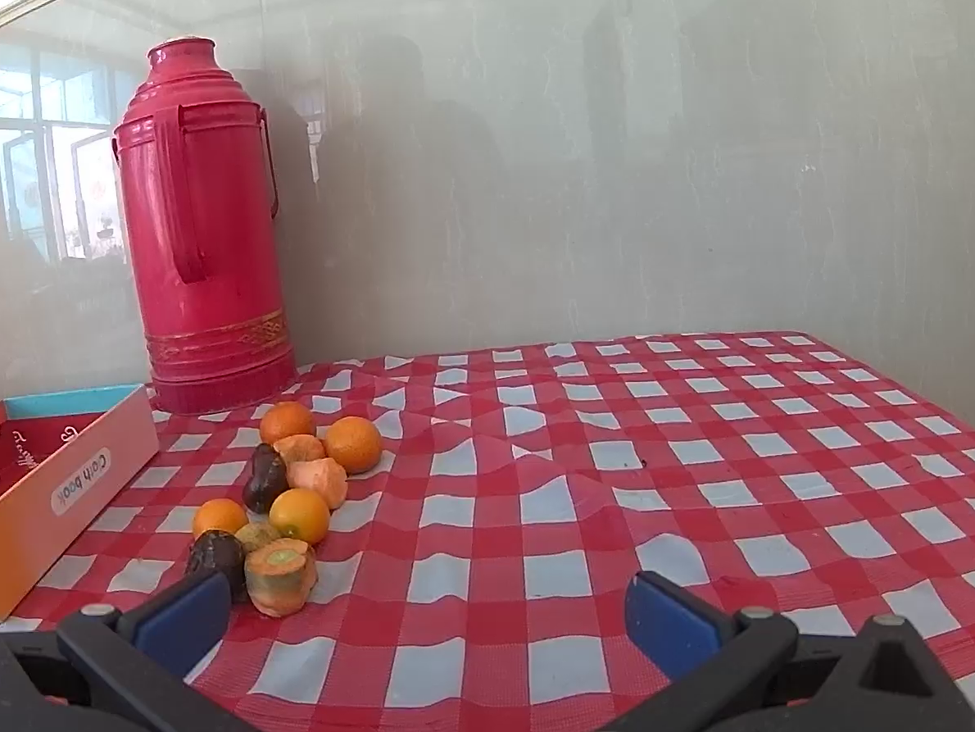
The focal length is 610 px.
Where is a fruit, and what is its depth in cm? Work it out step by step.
Location: (301, 512)
Endpoints: (271, 507), (328, 521)
Size in the image = √((328 - 271)² + (521 - 507)²) = 59 px
Physical size ≈ 3.1 cm
Distance = focal length · physical size / size in the image = 610 · 3.1 / 59 = 32.1 cm
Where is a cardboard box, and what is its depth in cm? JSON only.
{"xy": [60, 456], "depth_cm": 32.7}
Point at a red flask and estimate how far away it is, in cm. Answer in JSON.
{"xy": [192, 146], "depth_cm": 45.5}
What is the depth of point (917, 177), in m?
0.555
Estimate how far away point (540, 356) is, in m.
0.603
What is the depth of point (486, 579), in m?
0.279
